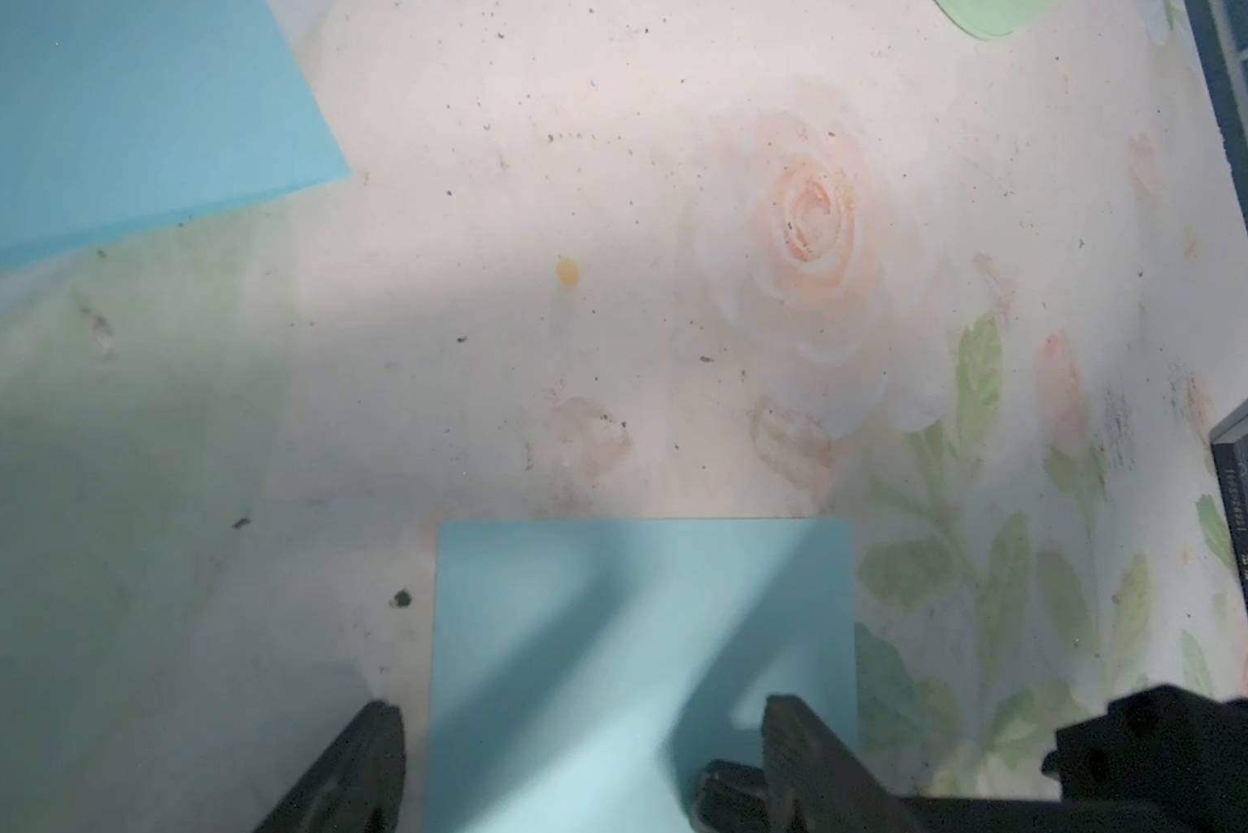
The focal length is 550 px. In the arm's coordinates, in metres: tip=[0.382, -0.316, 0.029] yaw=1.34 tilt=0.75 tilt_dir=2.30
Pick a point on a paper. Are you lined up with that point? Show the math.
Paper: at (619, 635)
Going straight down, the gripper lands at: (544, 676)
Error right in the image ≈ 0.017 m
Error up in the image ≈ 0.005 m
Image right, in the arm's axes = (cos(yaw), sin(yaw)) = (cos(1.34), sin(1.34)) = (0.229, 0.973)
Image up, in the arm's axes = (-sin(yaw), cos(yaw)) = (-0.973, 0.229)
Move = error right × image right + error up × image up = 0.017 × (0.229, 0.973) + 0.005 × (-0.973, 0.229) = (-0.001, 0.018) m
New position = tip + move = (0.382, -0.316) + (-0.001, 0.018) = (0.381, -0.298) m
Distance to move = √((-0.001)² + 0.018²) = 0.018 m
Lined up (within 0.02 m)? 0.018 < 0.02, so yes
